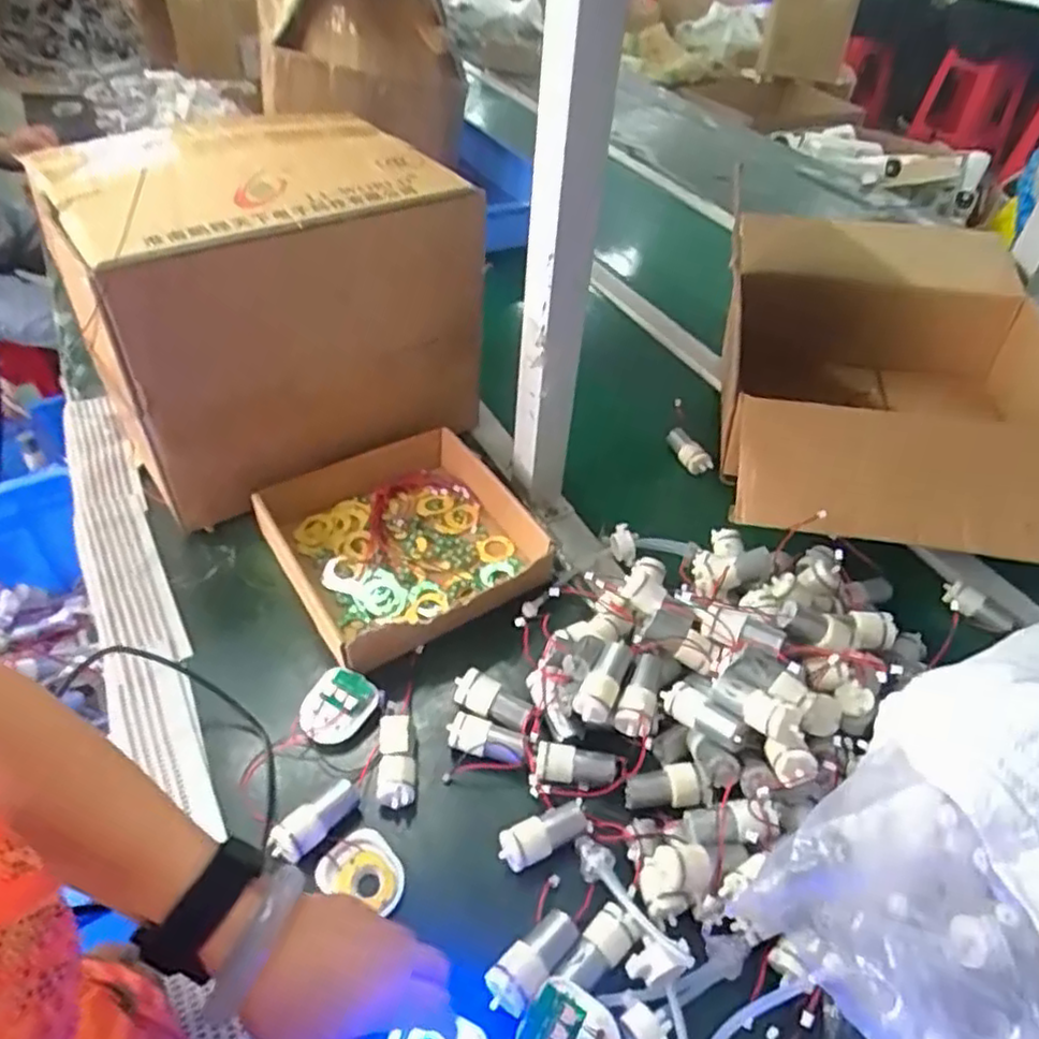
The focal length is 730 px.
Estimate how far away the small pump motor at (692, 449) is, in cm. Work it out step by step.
Opposite edges: (668, 432), (707, 472)
Actual size: about 6.5 cm
Size in pixels = sqrt((707 - 668)^2 + (472 - 432)^2) = 56 px
Distance = focal length * actual size / size in pixels = 730 * 6.5 / 56 = 84.7 cm
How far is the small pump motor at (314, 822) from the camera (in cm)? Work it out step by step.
Opposite edges: (273, 856), (352, 783)
Actual size: about 7.7 cm
Size in pixels = sqrt((352 - 273)^2 + (856 - 783)^2) = 108 px
Distance = focal length * actual size / size in pixels = 730 * 7.7 / 108 = 52.0 cm
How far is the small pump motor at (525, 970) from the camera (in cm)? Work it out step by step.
Opposite edges: (566, 914), (492, 1009)
Actual size: about 7.6 cm
Size in pixels = sqrt((566 - 492)^2 + (1009 - 914)^2) = 120 px
Distance = focal length * actual size / size in pixels = 730 * 7.6 / 120 = 46.2 cm
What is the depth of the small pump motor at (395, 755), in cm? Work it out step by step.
Opposite edges: (396, 713), (395, 812)
Actual size: about 7.4 cm
Size in pixels = sqrt((396 - 395)^2 + (812 - 713)^2) = 99 px
Distance = focal length * actual size / size in pixels = 730 * 7.4 / 99 = 54.6 cm
